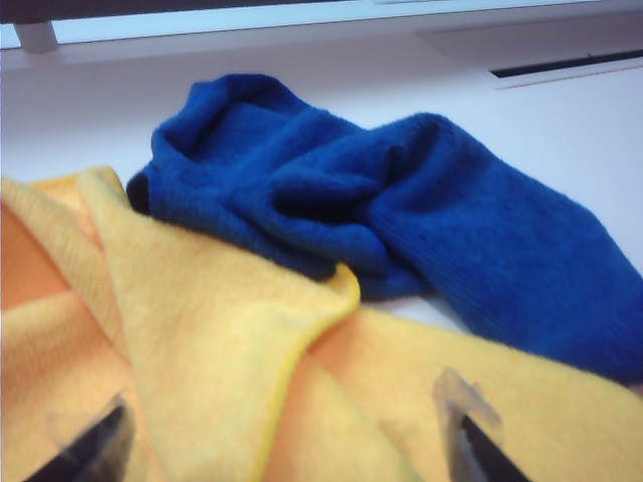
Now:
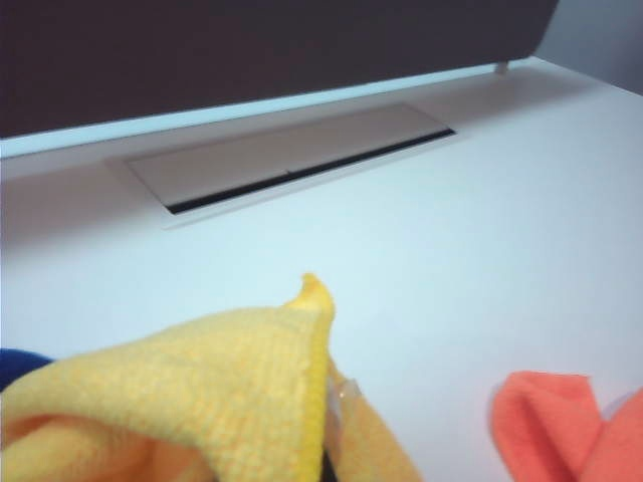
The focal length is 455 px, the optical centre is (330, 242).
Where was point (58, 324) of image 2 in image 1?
hidden
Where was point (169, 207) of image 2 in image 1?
[493, 72]
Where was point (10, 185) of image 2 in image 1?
[348, 43]
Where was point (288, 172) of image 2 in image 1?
[590, 56]
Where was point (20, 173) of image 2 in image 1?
[351, 35]
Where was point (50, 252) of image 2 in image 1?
[408, 94]
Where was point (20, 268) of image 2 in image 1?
[391, 102]
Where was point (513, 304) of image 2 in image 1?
out of view
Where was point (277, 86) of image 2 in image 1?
out of view
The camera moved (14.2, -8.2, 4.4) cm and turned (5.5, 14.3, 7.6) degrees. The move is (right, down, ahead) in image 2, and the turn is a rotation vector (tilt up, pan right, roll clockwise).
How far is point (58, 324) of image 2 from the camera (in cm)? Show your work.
In image 1: hidden, so can't triangulate
Depth ≈ 25.4 cm
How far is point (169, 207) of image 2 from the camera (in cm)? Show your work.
In image 1: (493, 72)
Lens distortion: small
With the camera's turn undone = (493, 72) rotated by (-5.5, -14.3, -7.6) degrees = (351, 116)
Shift in x = 351 − 169 = 182 px
Pixels from centre = 351 − 330 = 21 px
Depth = (focal length × move right − pixels from centre × move ahead) ÷ shift = (455 × 14.2 − 21 × 4.4) ÷ 182 = (6461 − 92.4) ÷ 182 = 6368.6 ÷ 182 = 35.0 cm
